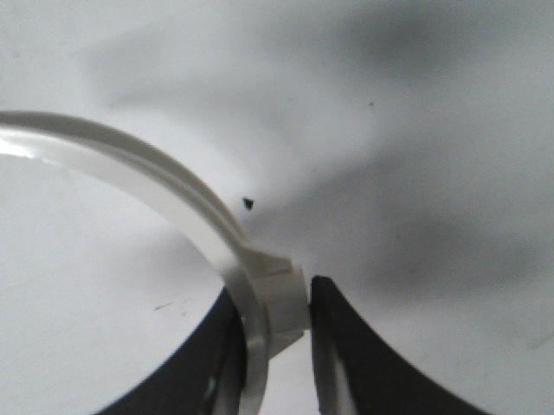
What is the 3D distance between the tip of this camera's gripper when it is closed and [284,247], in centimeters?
5.5

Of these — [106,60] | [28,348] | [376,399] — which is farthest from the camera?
[28,348]

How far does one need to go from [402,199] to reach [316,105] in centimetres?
5.0

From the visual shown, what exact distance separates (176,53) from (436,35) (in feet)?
0.307

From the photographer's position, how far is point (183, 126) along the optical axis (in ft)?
0.521

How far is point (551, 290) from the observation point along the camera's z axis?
0.179 m

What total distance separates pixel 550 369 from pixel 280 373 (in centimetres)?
11.8

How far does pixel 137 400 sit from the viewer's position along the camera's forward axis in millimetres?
64

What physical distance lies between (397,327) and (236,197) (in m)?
0.087

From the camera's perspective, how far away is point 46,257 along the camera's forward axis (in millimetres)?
168

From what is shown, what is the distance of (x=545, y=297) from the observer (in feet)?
0.588

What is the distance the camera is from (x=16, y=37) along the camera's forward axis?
0.150 meters

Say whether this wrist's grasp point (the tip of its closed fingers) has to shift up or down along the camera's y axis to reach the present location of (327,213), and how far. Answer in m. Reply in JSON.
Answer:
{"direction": "up", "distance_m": 0.025}

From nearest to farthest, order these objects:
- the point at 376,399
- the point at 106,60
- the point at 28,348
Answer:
1. the point at 376,399
2. the point at 106,60
3. the point at 28,348

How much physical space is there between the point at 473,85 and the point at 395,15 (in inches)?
1.54

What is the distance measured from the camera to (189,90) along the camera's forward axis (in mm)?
156

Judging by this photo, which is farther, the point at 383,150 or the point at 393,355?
the point at 383,150

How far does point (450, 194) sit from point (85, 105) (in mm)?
142

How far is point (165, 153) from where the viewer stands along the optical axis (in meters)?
0.157

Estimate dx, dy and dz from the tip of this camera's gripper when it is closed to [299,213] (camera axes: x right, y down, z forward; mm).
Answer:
(7, -25, 51)

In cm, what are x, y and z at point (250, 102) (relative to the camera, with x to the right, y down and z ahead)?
(-0.9, -3.5, 15.8)

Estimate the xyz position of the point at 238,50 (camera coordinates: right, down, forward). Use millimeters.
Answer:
(-13, -53, 153)

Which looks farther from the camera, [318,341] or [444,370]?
[444,370]

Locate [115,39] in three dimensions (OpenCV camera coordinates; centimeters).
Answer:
(-5.6, -5.6, 15.1)

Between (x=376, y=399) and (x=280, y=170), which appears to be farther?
(x=280, y=170)

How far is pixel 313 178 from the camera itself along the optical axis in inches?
6.49

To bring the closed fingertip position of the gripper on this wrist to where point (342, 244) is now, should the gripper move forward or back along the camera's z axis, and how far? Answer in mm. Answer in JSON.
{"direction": "forward", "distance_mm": 54}
